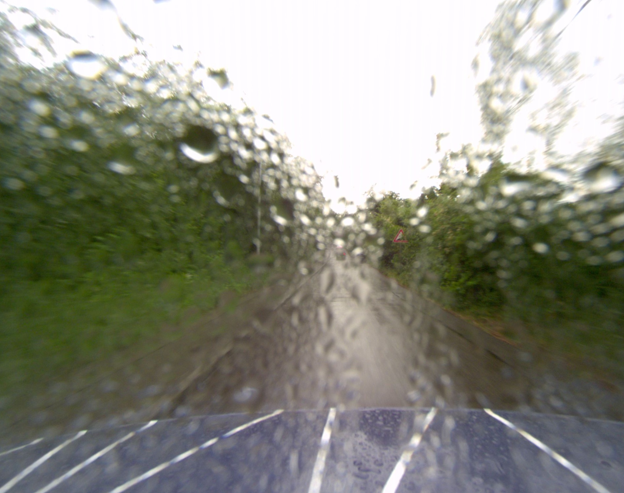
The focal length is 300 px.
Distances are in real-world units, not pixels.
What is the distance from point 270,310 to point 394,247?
9938 millimetres

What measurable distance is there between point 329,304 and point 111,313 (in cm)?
616

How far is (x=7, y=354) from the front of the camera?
3.38 metres

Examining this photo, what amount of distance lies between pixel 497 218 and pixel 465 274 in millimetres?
2896

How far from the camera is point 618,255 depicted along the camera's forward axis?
357 centimetres

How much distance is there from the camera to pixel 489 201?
569 cm

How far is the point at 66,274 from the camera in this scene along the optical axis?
5.65 meters

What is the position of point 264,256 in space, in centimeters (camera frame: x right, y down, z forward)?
(-245, 55, 1632)

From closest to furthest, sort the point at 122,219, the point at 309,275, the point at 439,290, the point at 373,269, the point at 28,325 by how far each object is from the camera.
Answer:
the point at 28,325, the point at 122,219, the point at 439,290, the point at 309,275, the point at 373,269

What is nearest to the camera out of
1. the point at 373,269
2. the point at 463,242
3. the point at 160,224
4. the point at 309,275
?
the point at 463,242

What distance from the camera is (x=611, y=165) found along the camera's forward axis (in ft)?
11.5

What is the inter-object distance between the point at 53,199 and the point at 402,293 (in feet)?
33.7

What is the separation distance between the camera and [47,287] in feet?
17.5

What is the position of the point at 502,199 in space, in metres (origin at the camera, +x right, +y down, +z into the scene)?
(3.41, -0.84, 5.15)

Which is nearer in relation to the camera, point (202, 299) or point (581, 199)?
point (581, 199)

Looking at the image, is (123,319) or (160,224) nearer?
(123,319)

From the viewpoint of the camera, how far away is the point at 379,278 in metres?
18.1

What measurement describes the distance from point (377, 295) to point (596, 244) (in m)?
8.06

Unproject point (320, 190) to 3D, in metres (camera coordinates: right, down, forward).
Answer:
(2.34, -13.60, 74.74)

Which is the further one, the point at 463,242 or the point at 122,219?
the point at 122,219

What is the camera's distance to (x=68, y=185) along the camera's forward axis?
6.19m

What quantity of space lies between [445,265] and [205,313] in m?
6.33

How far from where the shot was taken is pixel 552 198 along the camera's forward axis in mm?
4812
